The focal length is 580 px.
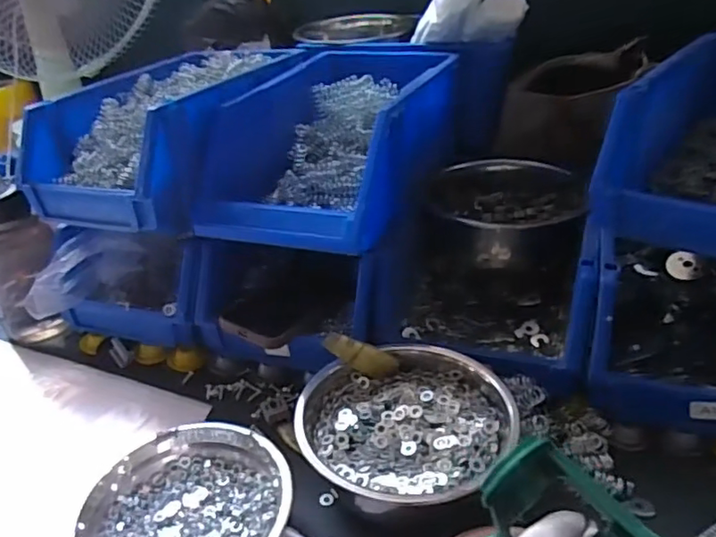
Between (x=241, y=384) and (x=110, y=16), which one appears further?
(x=110, y=16)

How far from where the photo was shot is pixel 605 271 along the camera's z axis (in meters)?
0.535

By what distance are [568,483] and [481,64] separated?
0.600 m

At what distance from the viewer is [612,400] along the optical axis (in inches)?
20.75

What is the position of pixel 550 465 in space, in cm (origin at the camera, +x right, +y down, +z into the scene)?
(9.4, 9.6, 28.3)

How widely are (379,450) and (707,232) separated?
32.7 centimetres

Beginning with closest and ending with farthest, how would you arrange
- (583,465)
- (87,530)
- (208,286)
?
1. (87,530)
2. (583,465)
3. (208,286)

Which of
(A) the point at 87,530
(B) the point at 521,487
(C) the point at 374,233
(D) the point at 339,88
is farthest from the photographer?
(D) the point at 339,88

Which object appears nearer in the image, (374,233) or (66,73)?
(374,233)

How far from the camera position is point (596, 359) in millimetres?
526

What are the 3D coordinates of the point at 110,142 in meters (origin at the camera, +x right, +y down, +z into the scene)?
(-0.281, -0.143, 0.646)

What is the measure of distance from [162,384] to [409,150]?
38.4cm

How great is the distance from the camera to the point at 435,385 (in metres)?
0.541

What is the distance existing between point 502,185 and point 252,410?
418 millimetres

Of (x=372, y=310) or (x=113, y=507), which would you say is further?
(x=372, y=310)

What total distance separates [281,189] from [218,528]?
1.266 ft

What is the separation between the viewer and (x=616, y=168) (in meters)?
0.549

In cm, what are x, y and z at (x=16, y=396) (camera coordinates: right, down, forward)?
(-38.6, 14.4, 64.0)

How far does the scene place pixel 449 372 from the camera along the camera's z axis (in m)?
0.572

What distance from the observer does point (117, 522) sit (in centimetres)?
46.4

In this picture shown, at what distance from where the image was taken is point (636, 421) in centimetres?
53.5

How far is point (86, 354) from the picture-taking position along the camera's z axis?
0.709 meters

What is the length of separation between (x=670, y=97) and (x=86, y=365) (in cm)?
72.9
